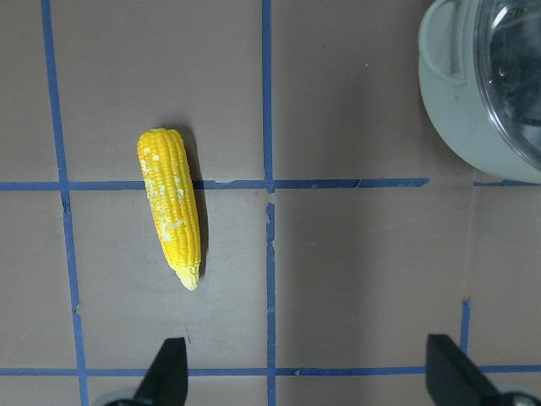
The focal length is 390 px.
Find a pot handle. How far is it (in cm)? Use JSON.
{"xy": [453, 14], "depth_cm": 33.8}
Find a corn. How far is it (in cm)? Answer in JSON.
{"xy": [161, 147], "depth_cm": 40.2}
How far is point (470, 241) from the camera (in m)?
0.463
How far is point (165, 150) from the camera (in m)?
0.403
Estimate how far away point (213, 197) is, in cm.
45.6
